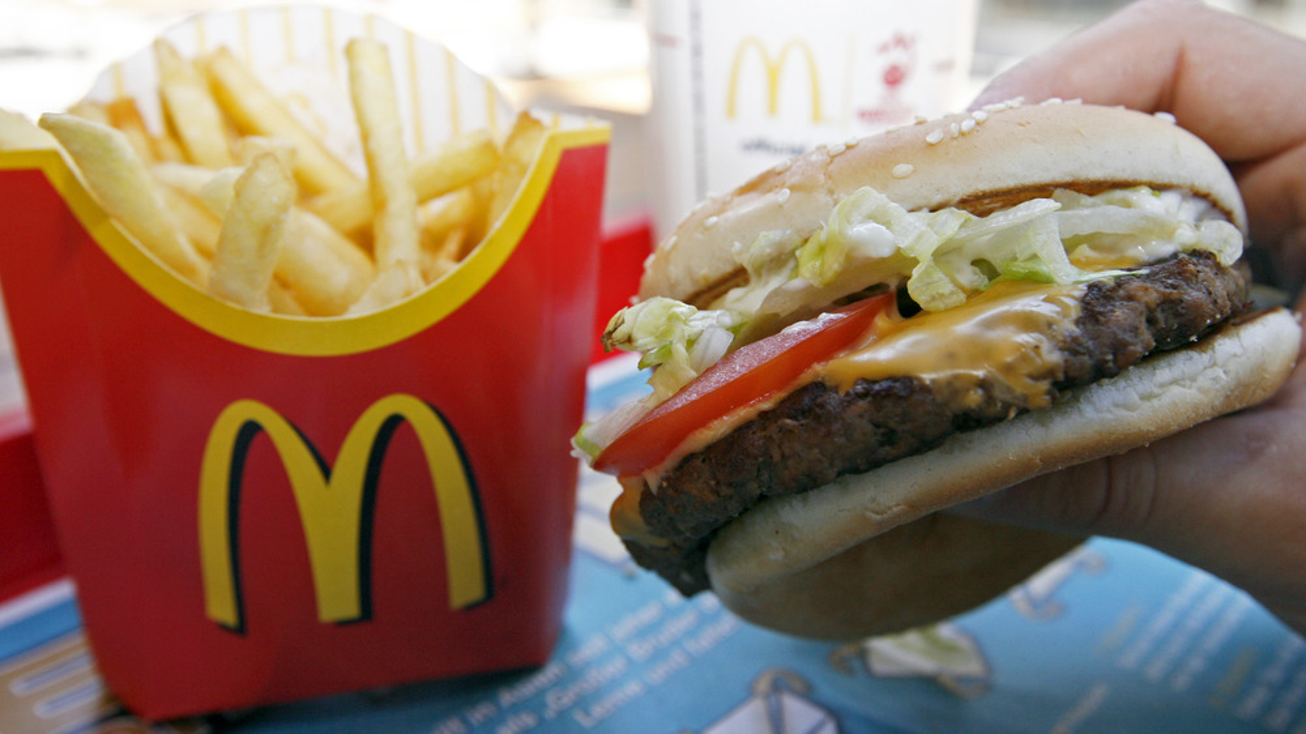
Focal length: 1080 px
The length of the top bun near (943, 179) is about 96 mm.
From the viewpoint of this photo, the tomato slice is 174 mm away.
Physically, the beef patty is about 106 mm in length.
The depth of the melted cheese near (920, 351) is 161 mm.
